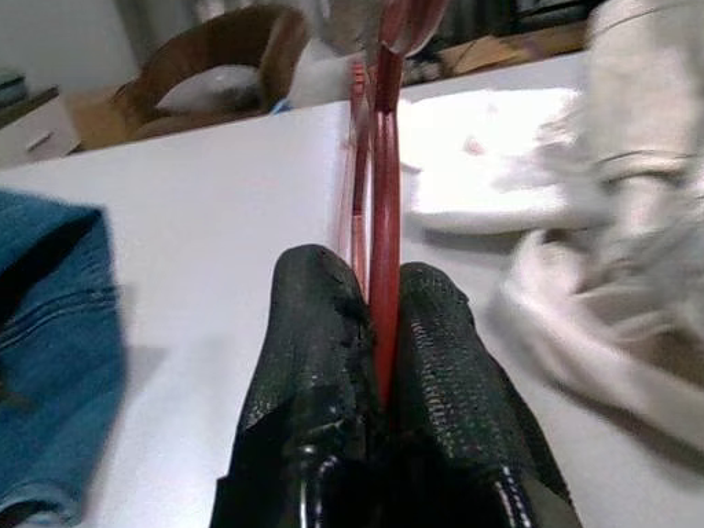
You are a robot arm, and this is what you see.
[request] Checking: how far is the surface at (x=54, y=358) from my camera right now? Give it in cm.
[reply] 26.6 centimeters.
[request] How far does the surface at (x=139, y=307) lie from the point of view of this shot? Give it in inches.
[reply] 13.6 inches.
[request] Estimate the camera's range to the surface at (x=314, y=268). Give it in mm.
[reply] 79 millimeters.
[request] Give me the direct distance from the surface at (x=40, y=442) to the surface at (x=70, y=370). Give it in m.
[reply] 0.035 meters.
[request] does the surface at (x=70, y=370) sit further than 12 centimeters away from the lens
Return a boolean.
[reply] True
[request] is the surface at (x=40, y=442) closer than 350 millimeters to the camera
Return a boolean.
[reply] True
